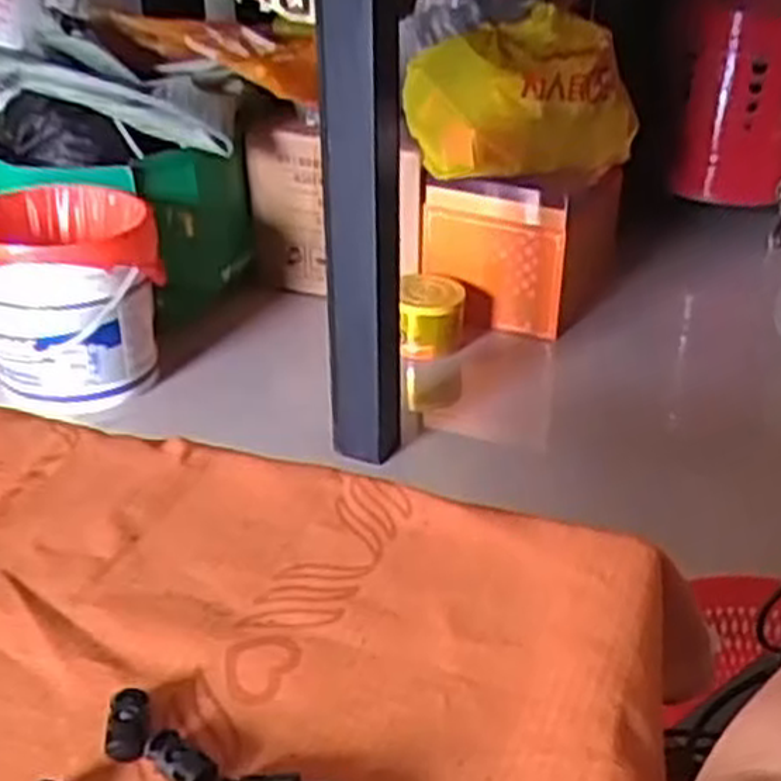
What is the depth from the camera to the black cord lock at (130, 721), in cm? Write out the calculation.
Edges: (134, 688), (123, 763)
Actual span parallel to the image plane ≈ 2.7 cm
Apparent span = √((134 - 123)² + (763 - 688)²) = 76 px
Focal length ≈ 1020 px
Distance = focal length × actual span / apparent span = 1020 × 2.7 / 76 = 36.2 cm
